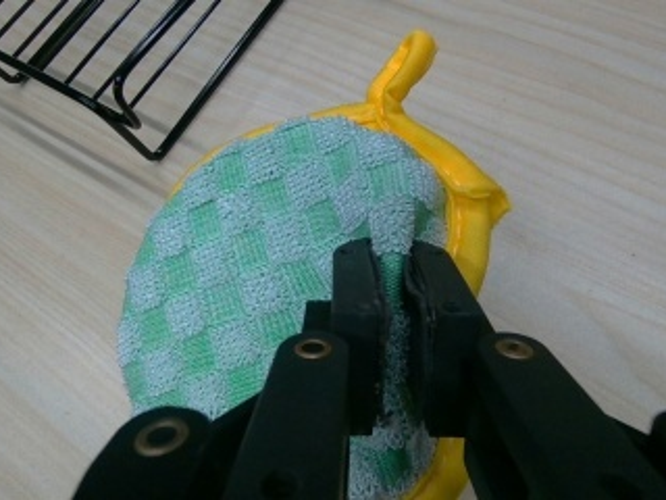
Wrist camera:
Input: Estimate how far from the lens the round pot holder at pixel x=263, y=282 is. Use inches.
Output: 4.8 in.
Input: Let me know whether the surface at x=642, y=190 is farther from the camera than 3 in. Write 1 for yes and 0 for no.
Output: 1
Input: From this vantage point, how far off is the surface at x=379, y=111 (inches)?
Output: 5.9 in.
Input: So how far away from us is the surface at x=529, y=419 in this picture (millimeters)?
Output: 55 mm.
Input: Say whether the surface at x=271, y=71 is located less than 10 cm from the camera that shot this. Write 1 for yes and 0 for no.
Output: 0
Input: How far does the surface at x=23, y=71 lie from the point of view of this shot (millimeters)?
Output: 213 mm.
